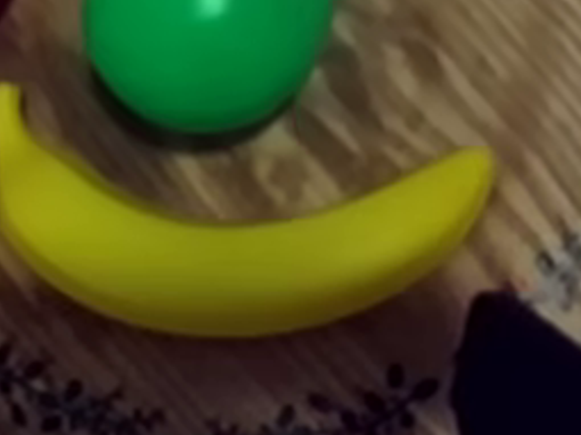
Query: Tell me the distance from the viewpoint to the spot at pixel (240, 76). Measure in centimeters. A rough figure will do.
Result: The camera is 22 centimeters from the spot at pixel (240, 76).
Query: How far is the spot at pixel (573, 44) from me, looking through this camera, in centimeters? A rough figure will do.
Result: 28 centimeters from the camera.
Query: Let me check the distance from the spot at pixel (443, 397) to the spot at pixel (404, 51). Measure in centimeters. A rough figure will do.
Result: About 11 centimeters.
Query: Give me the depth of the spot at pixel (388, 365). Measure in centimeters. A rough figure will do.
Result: Around 27 centimeters.
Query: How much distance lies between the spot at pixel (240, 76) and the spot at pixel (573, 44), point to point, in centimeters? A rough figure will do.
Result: It's about 12 centimeters.
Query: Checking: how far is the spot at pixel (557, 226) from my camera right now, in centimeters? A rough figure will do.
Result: Approximately 27 centimeters.
